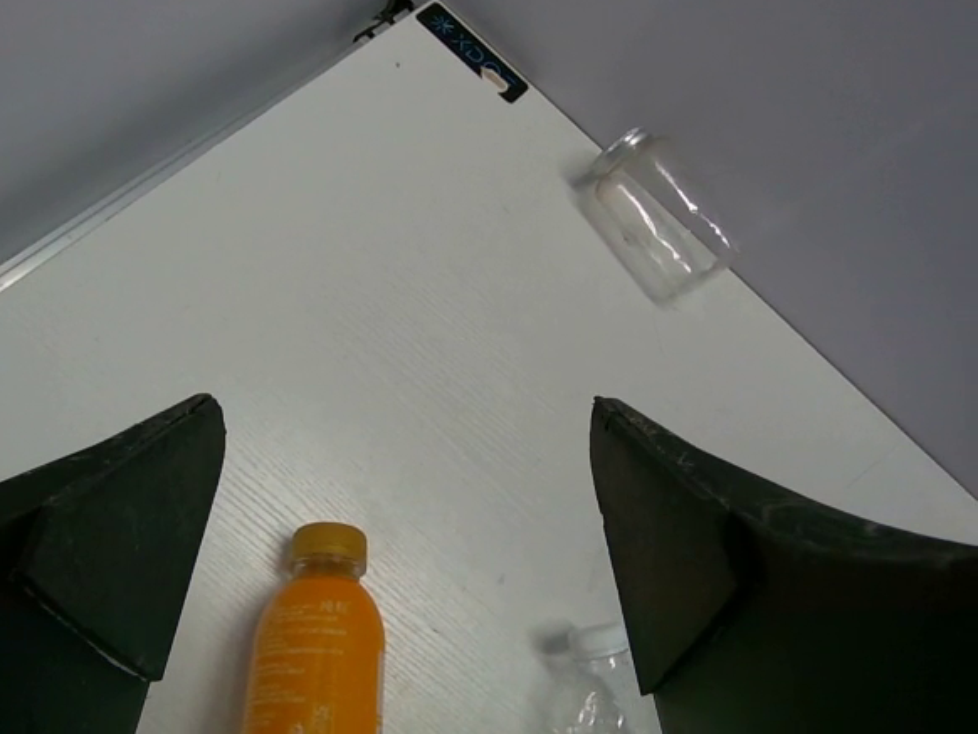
the bottle near (318,642) less than 0.33 meters from the end effector fingertips yes
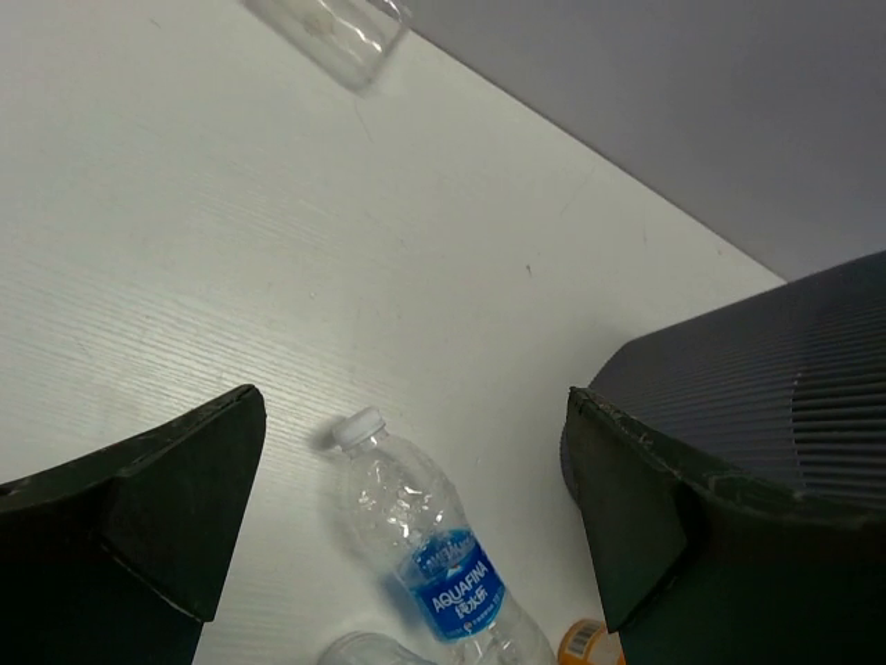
the bottle near (404,509) less than 0.1 meters from the end effector fingertips no
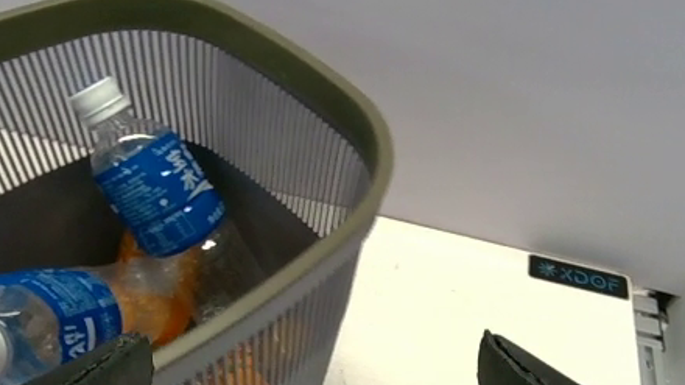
the blue label near (161,192) less than 0.11 meters from the end effector fingertips no
